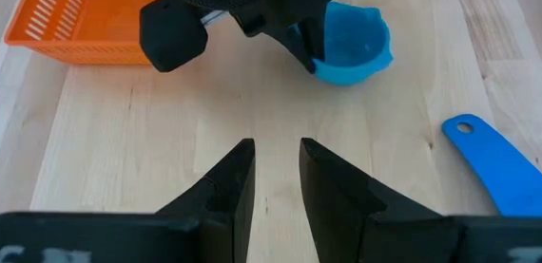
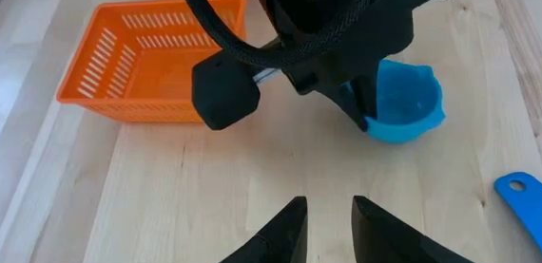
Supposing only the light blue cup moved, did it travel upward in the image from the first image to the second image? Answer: no
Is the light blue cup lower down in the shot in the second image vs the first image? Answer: yes
